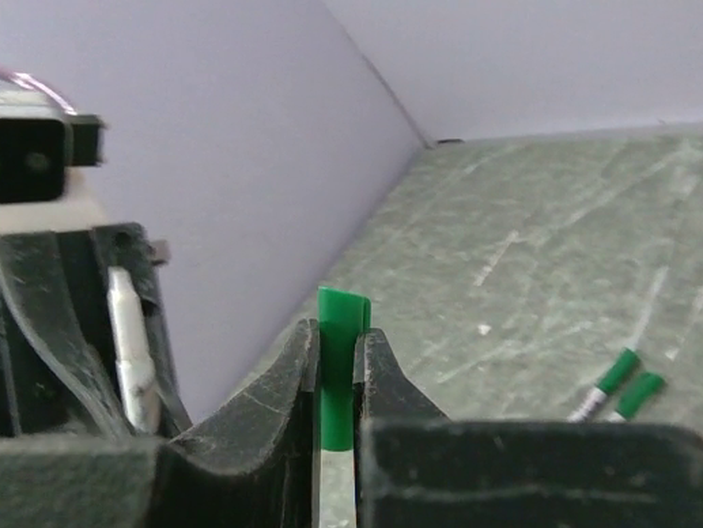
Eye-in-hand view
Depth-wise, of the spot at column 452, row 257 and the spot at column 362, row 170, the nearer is the spot at column 452, row 257.
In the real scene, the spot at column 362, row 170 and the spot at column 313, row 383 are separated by 80.4 cm, point to point.
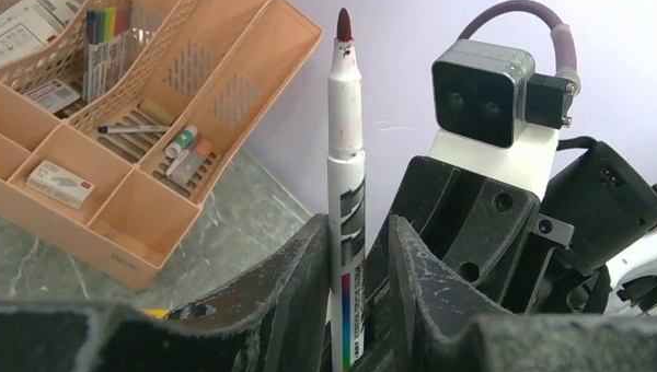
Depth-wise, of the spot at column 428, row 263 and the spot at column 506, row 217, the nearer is the spot at column 428, row 263.
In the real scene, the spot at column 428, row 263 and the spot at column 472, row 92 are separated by 12.6 cm, point to point.
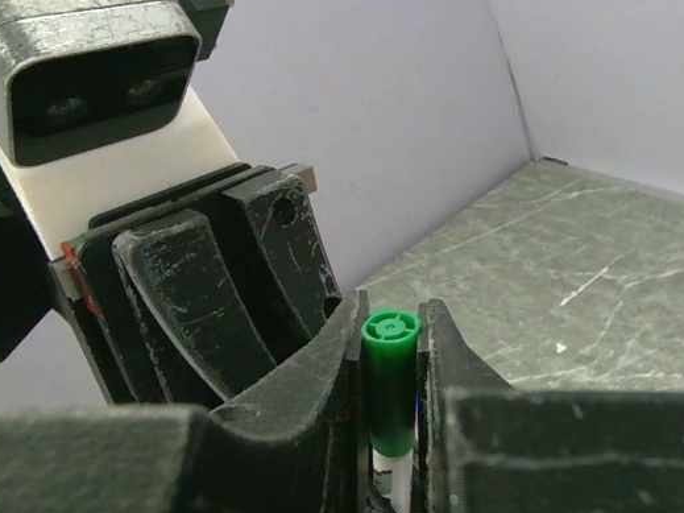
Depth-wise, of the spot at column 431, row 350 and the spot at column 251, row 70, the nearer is the spot at column 431, row 350.
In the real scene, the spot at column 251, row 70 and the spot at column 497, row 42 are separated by 38.4 cm, point to point.
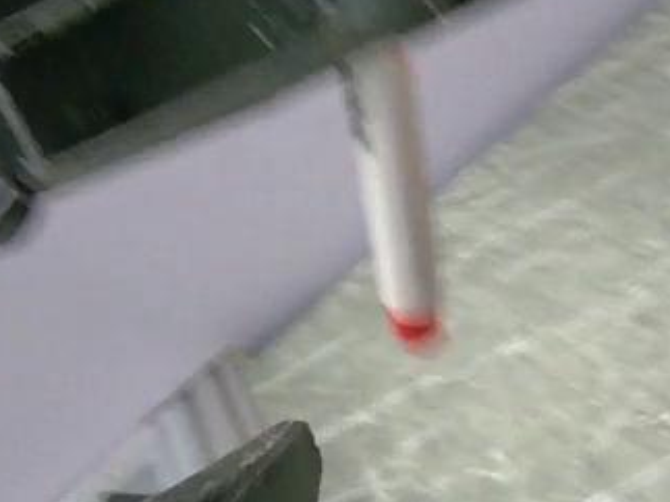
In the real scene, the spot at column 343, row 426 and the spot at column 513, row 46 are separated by 32.4 cm, point to point.
